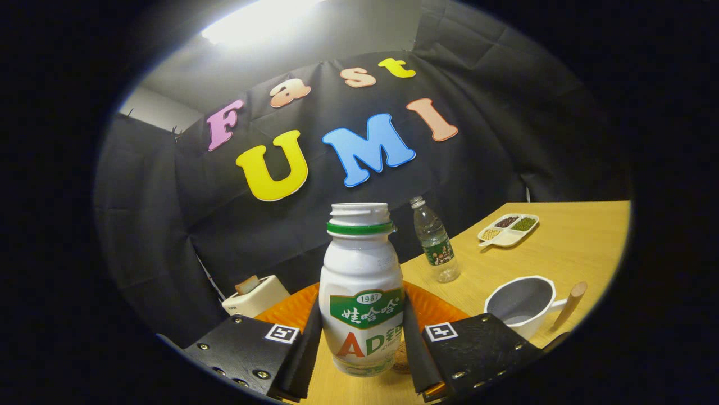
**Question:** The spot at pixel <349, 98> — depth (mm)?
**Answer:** Approximately 792 mm

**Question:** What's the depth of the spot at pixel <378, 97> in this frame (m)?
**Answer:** Approximately 0.814 m

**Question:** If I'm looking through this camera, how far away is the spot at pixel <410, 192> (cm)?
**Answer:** Approximately 78.2 cm

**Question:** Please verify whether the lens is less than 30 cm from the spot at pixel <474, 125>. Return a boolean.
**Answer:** False

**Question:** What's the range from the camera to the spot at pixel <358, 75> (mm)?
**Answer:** Approximately 818 mm

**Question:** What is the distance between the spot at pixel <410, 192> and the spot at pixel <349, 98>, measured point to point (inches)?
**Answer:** Approximately 25.2 in

